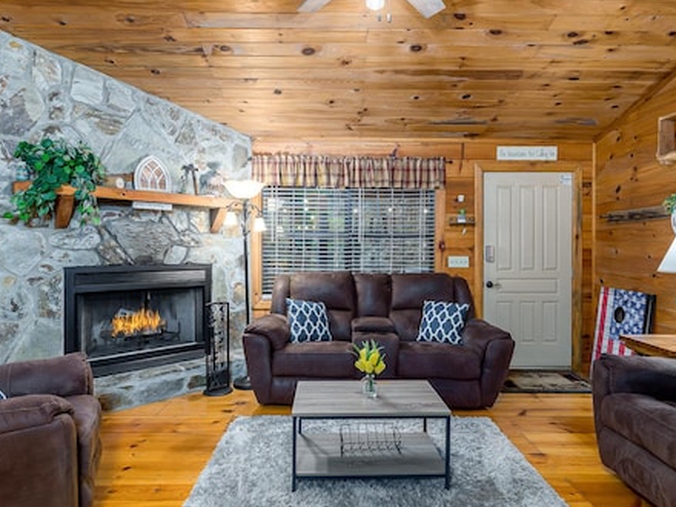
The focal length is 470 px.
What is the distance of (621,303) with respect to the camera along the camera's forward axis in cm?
401

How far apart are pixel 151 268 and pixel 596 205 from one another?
13.9 feet

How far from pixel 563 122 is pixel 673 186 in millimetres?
1201

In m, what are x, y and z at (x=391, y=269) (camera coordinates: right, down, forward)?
(0.56, 0.17, 4.88)

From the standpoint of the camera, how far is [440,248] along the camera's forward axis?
15.7 feet

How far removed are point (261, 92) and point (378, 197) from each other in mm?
1566

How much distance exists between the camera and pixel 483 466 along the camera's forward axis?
8.60ft

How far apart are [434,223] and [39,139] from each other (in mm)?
3399

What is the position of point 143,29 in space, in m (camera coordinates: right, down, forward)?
(-1.28, -1.48, 3.21)

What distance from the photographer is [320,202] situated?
4.90 meters

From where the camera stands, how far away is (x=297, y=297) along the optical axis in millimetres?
4315

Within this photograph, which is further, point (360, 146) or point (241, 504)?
point (360, 146)

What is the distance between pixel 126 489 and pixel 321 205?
10.1 feet

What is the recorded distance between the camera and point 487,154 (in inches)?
187

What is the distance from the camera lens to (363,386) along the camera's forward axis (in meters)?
2.75

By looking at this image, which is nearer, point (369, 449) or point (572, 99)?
point (369, 449)

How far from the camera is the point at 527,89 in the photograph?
3.82 m

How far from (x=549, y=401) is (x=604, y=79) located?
2.63 meters

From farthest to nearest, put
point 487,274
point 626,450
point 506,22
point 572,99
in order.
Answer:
1. point 487,274
2. point 572,99
3. point 506,22
4. point 626,450

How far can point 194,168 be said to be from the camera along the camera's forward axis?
14.3ft

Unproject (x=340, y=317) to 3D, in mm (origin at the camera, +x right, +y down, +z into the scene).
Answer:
(31, 571, 4242)

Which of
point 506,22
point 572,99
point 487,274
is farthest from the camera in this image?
point 487,274

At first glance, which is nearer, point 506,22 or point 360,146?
point 506,22
